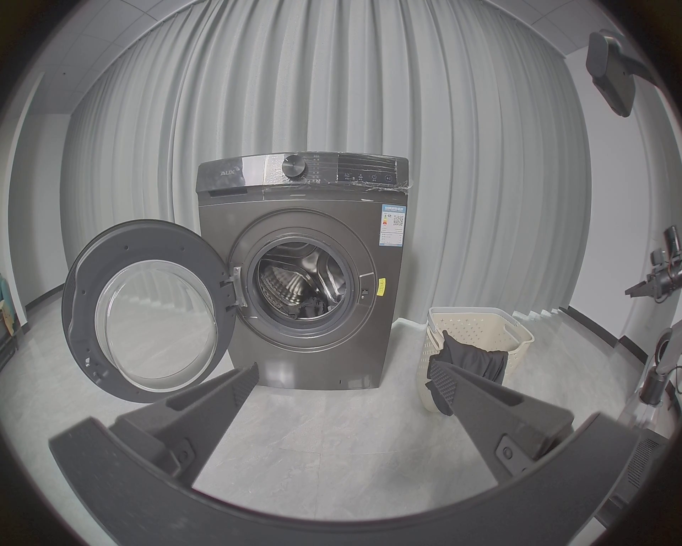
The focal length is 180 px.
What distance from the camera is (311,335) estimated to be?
0.592m

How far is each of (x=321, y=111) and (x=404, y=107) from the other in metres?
0.437

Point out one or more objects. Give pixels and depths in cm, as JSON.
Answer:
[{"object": "machine", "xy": [305, 285], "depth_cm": 81.8}]

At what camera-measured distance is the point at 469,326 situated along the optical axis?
2.261ft

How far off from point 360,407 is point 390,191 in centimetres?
76.5

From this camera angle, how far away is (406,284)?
1.136 meters

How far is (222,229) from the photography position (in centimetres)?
46.6

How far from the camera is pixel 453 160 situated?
2.723 ft

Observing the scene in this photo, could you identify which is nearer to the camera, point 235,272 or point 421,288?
point 235,272

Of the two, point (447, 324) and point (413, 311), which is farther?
point (413, 311)

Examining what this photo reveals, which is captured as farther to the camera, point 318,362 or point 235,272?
point 318,362

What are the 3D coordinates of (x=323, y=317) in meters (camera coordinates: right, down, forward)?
(-0.061, 0.163, 0.640)

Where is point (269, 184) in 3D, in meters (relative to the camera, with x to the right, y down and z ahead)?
(-0.180, -0.222, 0.424)

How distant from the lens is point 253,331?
1.894 feet

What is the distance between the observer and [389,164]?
42.7 cm

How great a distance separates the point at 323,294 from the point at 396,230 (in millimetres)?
503

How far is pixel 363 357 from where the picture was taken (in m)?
0.626

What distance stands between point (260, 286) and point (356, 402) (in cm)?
58.2
